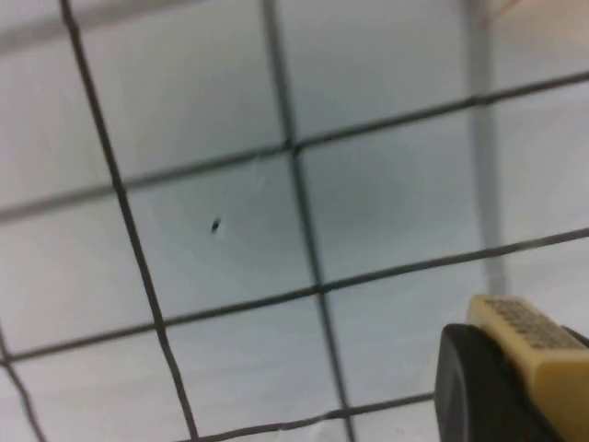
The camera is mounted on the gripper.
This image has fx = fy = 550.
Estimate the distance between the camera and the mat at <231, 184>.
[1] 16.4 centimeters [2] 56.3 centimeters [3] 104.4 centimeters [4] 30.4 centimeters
[1] 16.4 centimeters

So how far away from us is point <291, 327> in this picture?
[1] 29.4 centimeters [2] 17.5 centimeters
[2] 17.5 centimeters

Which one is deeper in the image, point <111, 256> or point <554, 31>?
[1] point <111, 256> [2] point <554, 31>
[1] point <111, 256>

